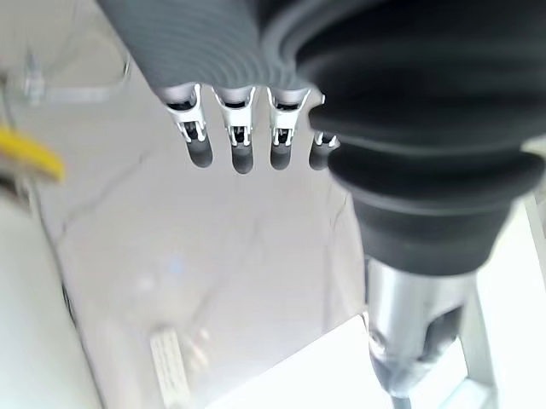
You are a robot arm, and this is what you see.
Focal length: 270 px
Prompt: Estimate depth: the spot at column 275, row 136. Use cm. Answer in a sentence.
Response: Measured from the camera, the spot at column 275, row 136 is 15.6 cm away.

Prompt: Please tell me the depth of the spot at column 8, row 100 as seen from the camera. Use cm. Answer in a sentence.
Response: The spot at column 8, row 100 is at a depth of 64.9 cm.

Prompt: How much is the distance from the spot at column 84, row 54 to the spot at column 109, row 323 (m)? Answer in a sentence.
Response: The estimated distance from the spot at column 109, row 323 to the spot at column 84, row 54 is 0.758 m.

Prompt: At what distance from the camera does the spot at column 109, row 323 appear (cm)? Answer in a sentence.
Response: In this image, the depth of the spot at column 109, row 323 is roughly 70.5 cm.

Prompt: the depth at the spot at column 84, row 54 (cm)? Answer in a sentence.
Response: Measured from the camera, the spot at column 84, row 54 is 76.1 cm away.

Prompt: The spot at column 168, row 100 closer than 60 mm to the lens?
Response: no

